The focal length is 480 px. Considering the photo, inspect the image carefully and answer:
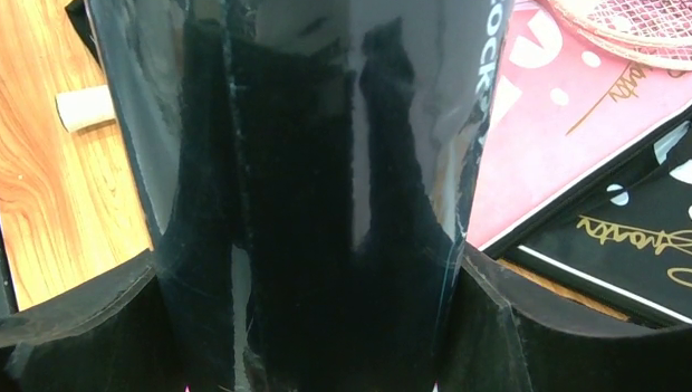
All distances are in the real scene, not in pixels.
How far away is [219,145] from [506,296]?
0.195ft

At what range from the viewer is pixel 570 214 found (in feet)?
1.241

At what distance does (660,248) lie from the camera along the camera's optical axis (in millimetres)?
378

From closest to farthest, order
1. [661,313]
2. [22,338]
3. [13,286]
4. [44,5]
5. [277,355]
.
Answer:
[22,338] → [277,355] → [13,286] → [661,313] → [44,5]

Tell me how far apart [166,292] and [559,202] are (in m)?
0.339

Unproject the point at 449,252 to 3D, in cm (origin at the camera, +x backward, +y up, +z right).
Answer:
(-9.0, -1.0, 1.9)

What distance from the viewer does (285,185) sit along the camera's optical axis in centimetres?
6.6

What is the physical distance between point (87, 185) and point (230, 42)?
0.343m

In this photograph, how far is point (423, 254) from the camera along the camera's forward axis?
82 millimetres

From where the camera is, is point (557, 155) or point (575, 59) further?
point (575, 59)

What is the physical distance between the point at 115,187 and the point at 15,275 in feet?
0.292

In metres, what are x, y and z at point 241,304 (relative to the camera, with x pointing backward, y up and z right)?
(-0.079, -0.018, -0.017)

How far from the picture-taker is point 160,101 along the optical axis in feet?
0.209

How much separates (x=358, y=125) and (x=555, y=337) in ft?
0.136

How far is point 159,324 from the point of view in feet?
0.358

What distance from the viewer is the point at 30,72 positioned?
37.8 cm

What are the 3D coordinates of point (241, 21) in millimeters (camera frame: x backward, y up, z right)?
(-54, 20, -12)

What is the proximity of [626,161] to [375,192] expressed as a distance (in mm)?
391

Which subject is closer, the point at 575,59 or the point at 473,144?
the point at 473,144

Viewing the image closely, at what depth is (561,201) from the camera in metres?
0.371

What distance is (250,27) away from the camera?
0.054 meters

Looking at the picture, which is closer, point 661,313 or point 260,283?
point 260,283

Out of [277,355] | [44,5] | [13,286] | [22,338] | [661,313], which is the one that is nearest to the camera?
[22,338]
